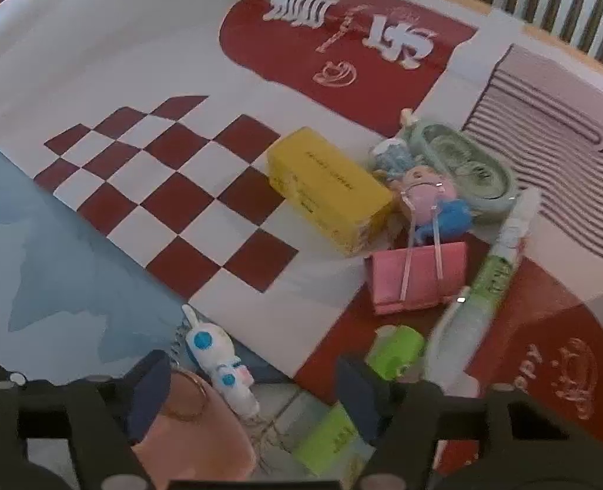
1. Please tell me the depth of the green marker at (330,442) as seen from the camera.
[a] 0.173 m
[b] 0.102 m
[a] 0.173 m
2. Camera distance of the white-and-blue figure keychain at (220,365)?
[a] 0.767 m
[b] 0.181 m
[c] 0.372 m
[b] 0.181 m
3. For point (456,65) and point (592,381), which is farther from the camera?
[a] point (592,381)
[b] point (456,65)
[b] point (456,65)
4. Depth reading at point (57,55)?
[a] 0.172 m
[b] 0.356 m
[b] 0.356 m
